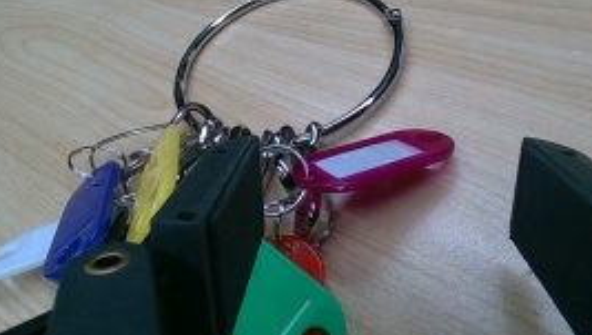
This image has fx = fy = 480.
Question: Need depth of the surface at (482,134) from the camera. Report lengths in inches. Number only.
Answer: 5.3

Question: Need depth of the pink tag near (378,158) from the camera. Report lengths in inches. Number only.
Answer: 4.8

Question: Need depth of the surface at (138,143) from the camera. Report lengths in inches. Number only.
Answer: 6.8

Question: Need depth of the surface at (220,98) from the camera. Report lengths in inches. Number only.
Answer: 6.9

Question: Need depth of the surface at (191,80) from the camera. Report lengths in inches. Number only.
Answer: 7.3

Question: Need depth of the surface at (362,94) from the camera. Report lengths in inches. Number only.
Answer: 6.2

